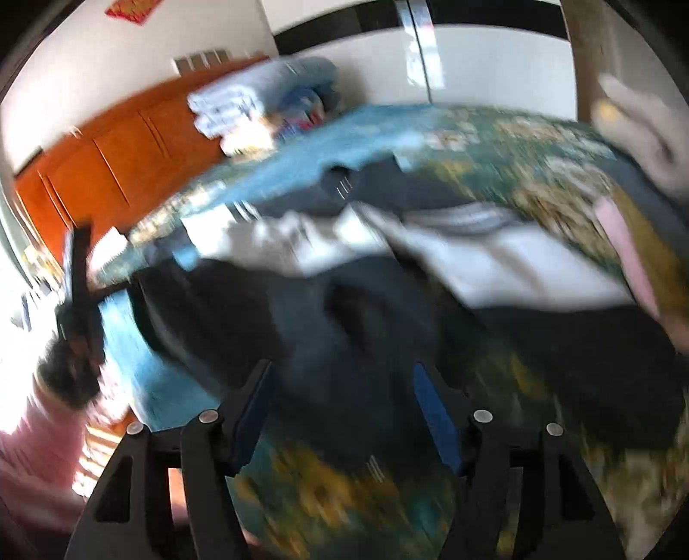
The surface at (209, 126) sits 98.7 cm from the camera.
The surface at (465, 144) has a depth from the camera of 54.1 cm.
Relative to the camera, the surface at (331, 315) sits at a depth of 21.9 cm.
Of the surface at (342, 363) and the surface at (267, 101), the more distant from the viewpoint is the surface at (267, 101).
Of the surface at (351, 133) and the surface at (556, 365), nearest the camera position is the surface at (556, 365).
